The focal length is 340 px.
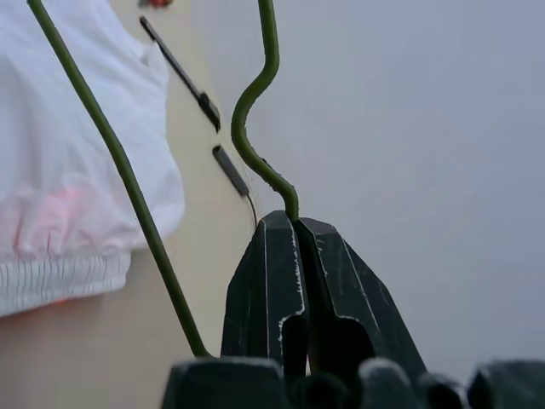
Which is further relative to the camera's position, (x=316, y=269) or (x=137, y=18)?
(x=137, y=18)

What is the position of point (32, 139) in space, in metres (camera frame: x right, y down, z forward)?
(-0.144, -0.038, 0.200)

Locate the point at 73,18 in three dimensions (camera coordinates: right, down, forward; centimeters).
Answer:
(-18.9, -17.6, 31.6)

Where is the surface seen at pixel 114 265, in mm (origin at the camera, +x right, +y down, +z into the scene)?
(-103, 41, 218)

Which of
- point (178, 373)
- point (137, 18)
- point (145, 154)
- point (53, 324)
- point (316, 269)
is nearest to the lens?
point (178, 373)

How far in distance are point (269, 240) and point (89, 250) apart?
6.70 inches

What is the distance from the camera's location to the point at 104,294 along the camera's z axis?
0.24m

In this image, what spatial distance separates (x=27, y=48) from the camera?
0.766 ft

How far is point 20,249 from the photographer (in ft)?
0.56

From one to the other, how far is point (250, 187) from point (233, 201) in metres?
0.11

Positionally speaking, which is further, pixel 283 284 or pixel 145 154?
pixel 145 154

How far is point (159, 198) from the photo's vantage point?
11.27 inches

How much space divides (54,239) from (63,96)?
0.12m

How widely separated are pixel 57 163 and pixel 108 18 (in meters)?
0.26

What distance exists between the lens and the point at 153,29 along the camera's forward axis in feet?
1.62

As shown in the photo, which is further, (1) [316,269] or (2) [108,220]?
(2) [108,220]

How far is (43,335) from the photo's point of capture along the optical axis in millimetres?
190

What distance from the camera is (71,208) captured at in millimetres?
204

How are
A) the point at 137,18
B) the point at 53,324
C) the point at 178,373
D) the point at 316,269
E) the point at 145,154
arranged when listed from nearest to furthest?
1. the point at 178,373
2. the point at 316,269
3. the point at 53,324
4. the point at 145,154
5. the point at 137,18

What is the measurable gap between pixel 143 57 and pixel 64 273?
33.4 centimetres

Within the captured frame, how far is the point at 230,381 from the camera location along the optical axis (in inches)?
1.77

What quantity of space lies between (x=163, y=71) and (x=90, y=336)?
1.110 feet

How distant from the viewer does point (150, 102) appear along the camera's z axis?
1.242ft
